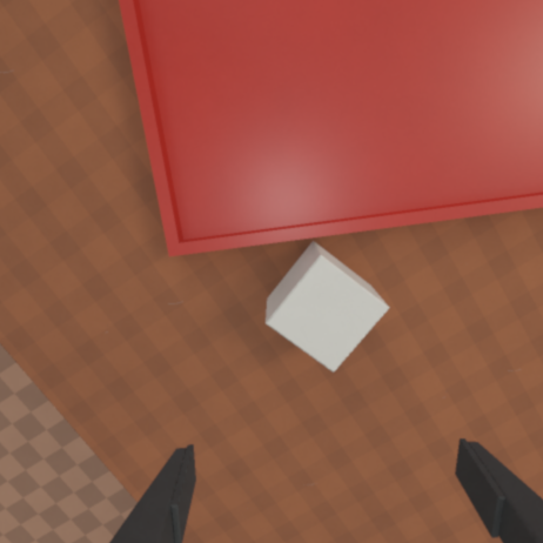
> lateral offset of the point at (x=236, y=213) from the gripper fingers?
left by 3.4 cm
> Given the gripper's current pointing direction, how far ahead of the fingertips is the cube?
11.8 cm
> To line the hand up with the point at (x=94, y=29), how far left or right, and how far up or down?
left by 11.1 cm and up by 14.2 cm
> Along the gripper's axis, how far is the point at (x=94, y=29) ahead of the jaws?
17.4 cm
> How far ahead along the tool axis is the point at (x=236, y=213) from the TCP?
16.5 cm
